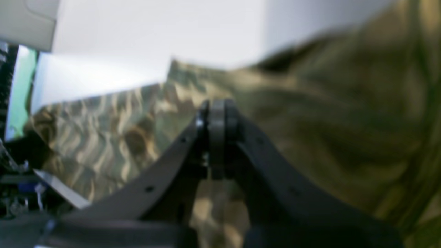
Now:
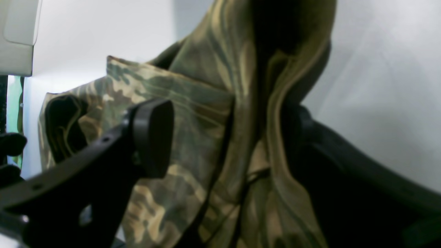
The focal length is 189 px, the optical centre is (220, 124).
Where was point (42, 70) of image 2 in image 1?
[65, 50]
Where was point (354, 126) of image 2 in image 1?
out of view
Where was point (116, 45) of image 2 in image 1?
[173, 42]
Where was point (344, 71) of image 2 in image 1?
out of view
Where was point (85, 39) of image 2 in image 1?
[130, 28]
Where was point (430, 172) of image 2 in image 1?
out of view
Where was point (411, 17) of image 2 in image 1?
out of view
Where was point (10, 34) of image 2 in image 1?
[35, 5]
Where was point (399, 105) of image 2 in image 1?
out of view
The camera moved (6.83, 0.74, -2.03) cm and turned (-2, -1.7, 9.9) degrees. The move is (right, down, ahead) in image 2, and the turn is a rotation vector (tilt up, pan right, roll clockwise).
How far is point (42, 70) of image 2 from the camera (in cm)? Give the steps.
Match in image 1: (65, 50)
Lens distortion: small
Without the rotation = (65, 50) rotated by (2, 1.7, -9.9) degrees = (62, 71)
Shift in x = 62 - 42 = 20 px
Pixels from centre = 62 - 220 = -158 px
Depth = (focal length × move right - pixels from centre × move ahead) / shift = (189 × 6.83 - (-158) × (-2.03)) / 20 = (1290.87 - 320.74) / 20 = 970.13 / 20 = 48.5 cm
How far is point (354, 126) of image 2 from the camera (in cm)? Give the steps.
Match in image 1: out of view, so can't triangulate
Estimated depth ≈ 9.3 cm
